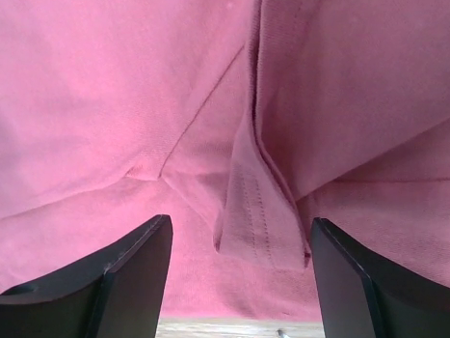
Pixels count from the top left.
TCP to the cloth @ 246,94 along tool axis (m) ... 0.03
